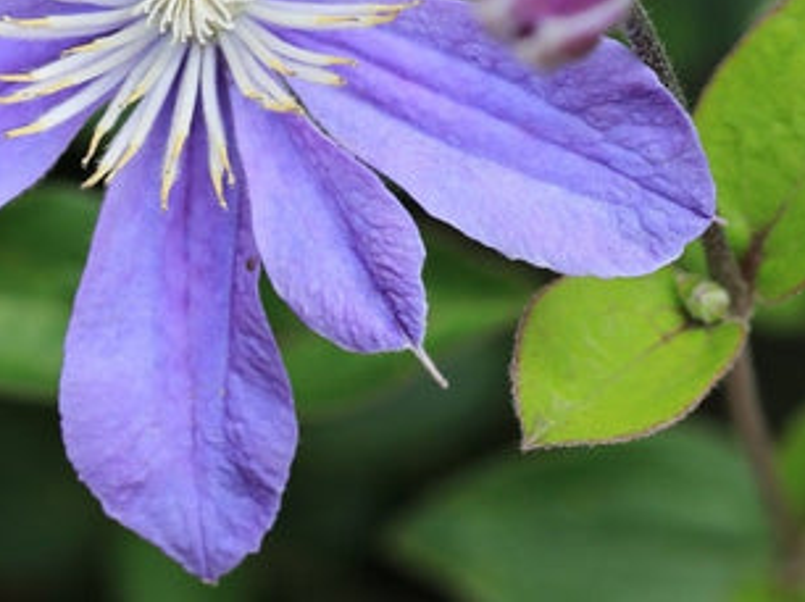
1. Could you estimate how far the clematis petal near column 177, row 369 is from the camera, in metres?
0.273m
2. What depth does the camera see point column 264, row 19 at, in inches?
11.0in
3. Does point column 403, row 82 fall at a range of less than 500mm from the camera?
yes
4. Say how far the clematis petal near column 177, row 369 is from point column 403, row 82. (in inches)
1.2in
